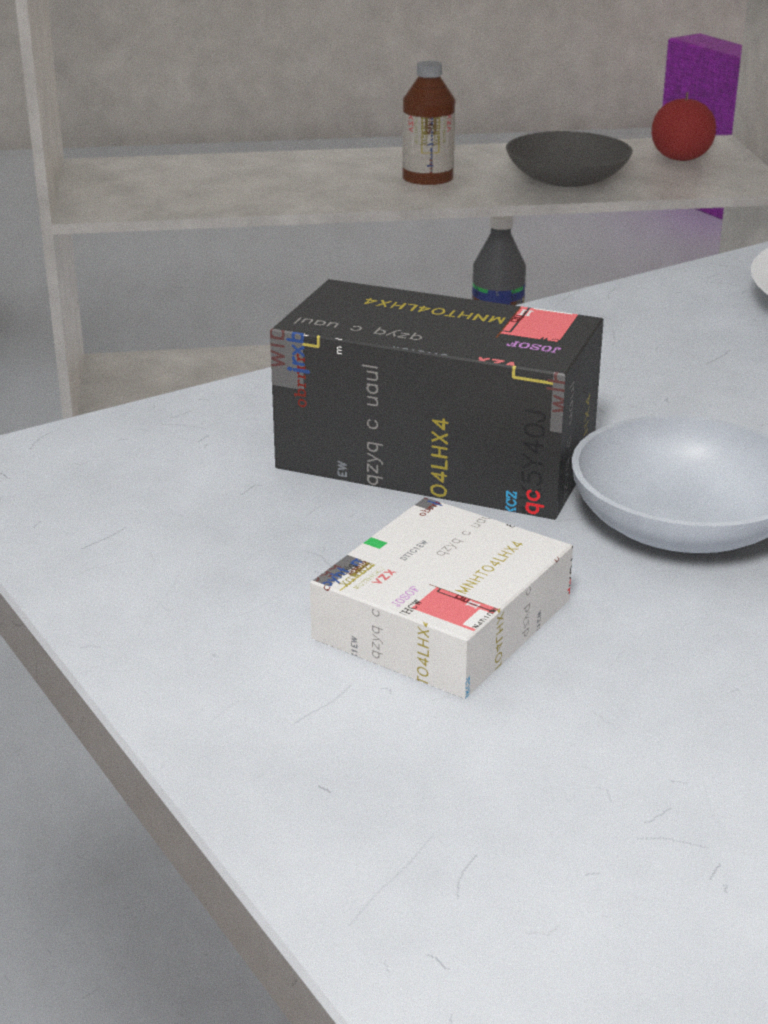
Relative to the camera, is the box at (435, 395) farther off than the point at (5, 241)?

no

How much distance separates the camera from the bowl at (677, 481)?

71.6 cm

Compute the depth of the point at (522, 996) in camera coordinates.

45.2 cm

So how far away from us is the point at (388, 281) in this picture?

313.3 cm

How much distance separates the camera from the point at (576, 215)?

349.0 cm

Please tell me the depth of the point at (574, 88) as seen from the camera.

403.4 cm

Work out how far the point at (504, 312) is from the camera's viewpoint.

71.8 cm

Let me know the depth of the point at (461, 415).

68.6 cm

